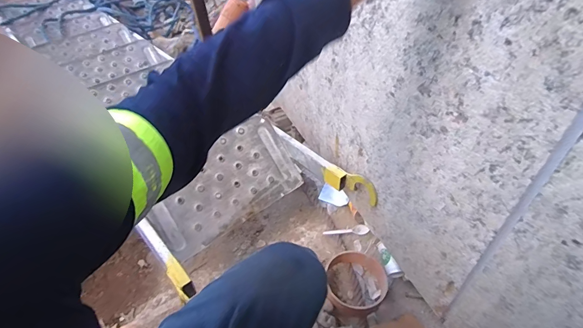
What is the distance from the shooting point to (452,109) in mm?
508

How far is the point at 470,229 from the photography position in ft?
1.872

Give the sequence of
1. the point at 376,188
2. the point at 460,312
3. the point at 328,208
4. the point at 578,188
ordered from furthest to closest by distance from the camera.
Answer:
the point at 328,208, the point at 376,188, the point at 460,312, the point at 578,188

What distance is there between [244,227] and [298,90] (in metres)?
0.469

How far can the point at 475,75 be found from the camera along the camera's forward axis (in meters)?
0.448

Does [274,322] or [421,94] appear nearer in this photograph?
[274,322]

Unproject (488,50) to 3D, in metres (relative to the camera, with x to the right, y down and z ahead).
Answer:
(0.237, -0.137, 0.418)

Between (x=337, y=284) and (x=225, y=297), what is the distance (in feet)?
1.743

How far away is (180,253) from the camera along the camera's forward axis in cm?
84.5

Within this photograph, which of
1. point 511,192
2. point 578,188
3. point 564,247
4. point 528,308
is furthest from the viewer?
point 528,308

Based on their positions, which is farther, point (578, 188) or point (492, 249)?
point (492, 249)

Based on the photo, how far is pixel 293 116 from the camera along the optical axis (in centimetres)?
123.5

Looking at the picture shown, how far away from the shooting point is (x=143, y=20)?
2234 mm

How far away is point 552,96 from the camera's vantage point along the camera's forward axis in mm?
367

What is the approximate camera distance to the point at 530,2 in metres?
0.354

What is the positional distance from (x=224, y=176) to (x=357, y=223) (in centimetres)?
43.9

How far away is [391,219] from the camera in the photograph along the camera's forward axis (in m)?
0.822

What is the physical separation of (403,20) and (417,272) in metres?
0.552

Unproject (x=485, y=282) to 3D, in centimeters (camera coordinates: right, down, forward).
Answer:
(32.7, 20.0, 58.5)

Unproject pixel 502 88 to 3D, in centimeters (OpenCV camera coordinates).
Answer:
(25.5, -9.1, 41.9)

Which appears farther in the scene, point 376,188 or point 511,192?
point 376,188

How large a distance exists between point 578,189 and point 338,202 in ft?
2.605

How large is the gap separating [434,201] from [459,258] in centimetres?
11.1
